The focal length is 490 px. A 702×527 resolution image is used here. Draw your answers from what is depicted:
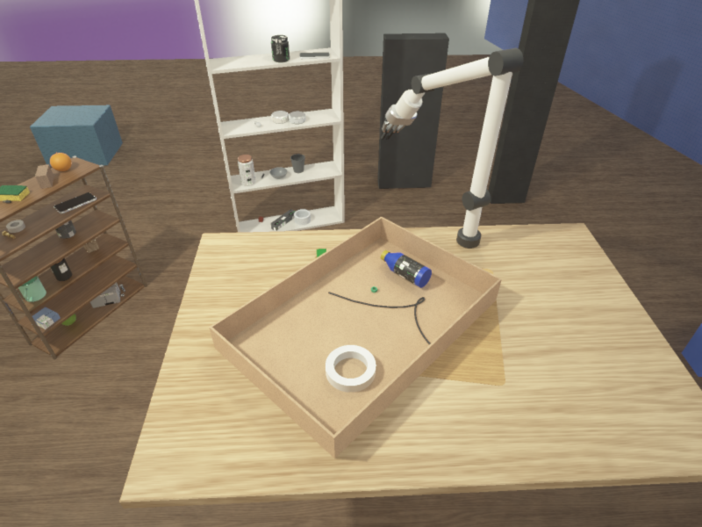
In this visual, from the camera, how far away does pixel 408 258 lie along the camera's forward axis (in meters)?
1.316

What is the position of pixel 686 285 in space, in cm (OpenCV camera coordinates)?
(170.0, 11.3, 246.8)

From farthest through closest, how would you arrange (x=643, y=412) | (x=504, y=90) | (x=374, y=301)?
(x=374, y=301) → (x=504, y=90) → (x=643, y=412)

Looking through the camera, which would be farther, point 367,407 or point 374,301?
point 374,301

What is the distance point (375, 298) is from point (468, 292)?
0.249 meters

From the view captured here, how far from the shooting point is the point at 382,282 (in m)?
1.327

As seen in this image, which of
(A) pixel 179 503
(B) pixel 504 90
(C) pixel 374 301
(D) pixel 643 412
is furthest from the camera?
(C) pixel 374 301

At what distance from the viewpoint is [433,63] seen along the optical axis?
267.3 cm

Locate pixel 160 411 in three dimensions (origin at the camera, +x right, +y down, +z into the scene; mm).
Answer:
(-401, 311, 1025)

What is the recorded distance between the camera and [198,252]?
1431 millimetres

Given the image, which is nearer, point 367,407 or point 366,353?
point 367,407

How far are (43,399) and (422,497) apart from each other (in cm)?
153.0

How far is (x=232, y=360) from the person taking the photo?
1.105 m

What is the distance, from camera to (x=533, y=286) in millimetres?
1318

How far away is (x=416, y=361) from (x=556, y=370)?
1.105 ft

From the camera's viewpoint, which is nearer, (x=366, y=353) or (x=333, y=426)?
(x=333, y=426)

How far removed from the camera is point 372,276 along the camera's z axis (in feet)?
4.415

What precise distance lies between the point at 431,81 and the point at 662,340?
91.7cm

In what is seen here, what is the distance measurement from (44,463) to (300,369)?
127.7 cm

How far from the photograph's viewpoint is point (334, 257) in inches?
53.02

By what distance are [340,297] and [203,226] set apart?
1.819 m

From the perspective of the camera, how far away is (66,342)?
217.2 cm

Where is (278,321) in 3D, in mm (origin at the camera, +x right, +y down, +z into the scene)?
(-181, 144, 1218)
